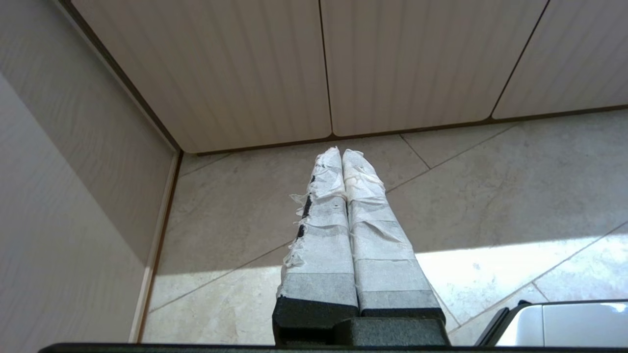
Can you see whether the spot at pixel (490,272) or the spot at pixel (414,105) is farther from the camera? spot at pixel (414,105)
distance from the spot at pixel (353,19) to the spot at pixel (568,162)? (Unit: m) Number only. 0.680
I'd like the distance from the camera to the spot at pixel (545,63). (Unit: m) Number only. 0.705
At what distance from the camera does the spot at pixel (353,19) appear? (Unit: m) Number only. 0.590
